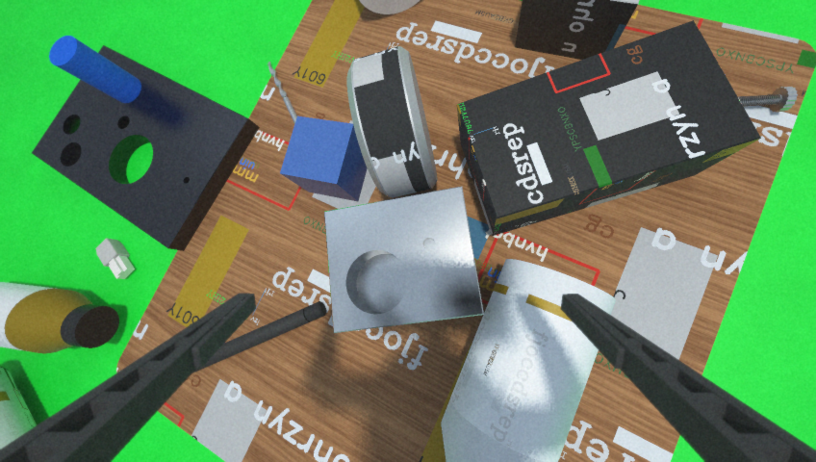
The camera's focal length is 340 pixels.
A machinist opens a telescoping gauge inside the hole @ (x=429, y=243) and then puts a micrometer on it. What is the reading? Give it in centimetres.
0.6

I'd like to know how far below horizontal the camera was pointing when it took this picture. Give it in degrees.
74

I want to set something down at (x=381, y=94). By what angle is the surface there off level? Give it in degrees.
7

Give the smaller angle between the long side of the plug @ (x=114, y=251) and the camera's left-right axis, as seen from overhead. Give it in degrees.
46

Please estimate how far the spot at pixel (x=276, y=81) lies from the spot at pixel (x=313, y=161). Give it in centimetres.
11.3

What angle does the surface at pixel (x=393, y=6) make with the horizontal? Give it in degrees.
90

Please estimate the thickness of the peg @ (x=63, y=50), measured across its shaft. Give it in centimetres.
2.5

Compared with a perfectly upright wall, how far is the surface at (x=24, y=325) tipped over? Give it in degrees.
67

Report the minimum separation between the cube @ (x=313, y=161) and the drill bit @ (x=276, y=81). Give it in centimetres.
2.2

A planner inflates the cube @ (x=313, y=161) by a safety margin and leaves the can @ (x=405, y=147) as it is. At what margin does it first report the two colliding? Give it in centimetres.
1.0

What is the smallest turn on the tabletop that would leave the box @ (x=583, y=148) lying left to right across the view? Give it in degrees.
15

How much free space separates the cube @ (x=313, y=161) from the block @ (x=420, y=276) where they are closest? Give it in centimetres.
2.6

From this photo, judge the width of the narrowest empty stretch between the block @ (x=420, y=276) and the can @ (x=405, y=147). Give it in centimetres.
1.2

